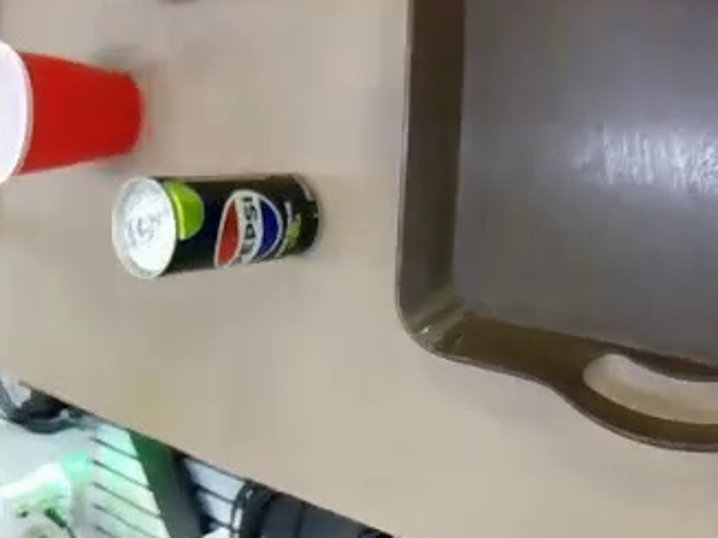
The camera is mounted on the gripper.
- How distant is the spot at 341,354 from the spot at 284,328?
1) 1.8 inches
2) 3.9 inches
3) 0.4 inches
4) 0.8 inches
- 1)
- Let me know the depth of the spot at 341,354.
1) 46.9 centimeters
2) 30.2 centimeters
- 1)
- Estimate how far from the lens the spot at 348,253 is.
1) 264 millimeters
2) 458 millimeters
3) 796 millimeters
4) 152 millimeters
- 2)
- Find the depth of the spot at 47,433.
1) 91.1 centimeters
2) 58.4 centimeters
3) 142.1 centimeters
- 1)
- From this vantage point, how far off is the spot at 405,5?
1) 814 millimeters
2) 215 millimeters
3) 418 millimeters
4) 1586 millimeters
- 3)
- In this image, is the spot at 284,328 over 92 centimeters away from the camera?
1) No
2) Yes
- 1)
